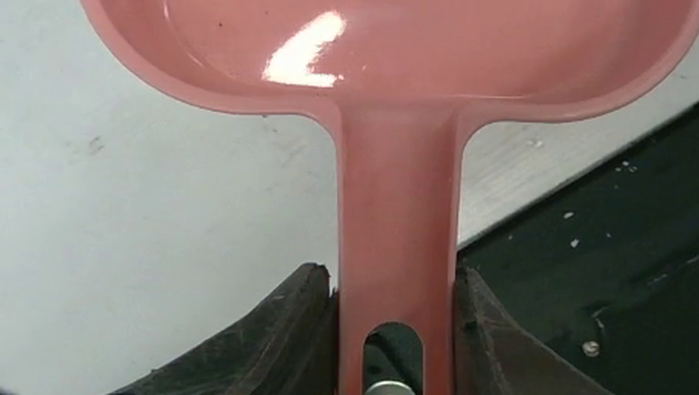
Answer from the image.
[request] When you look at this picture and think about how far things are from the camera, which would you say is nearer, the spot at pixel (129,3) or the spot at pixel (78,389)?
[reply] the spot at pixel (129,3)
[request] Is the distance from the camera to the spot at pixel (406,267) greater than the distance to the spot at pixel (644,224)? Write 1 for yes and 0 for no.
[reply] 0
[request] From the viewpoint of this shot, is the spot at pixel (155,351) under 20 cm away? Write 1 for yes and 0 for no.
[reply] 0
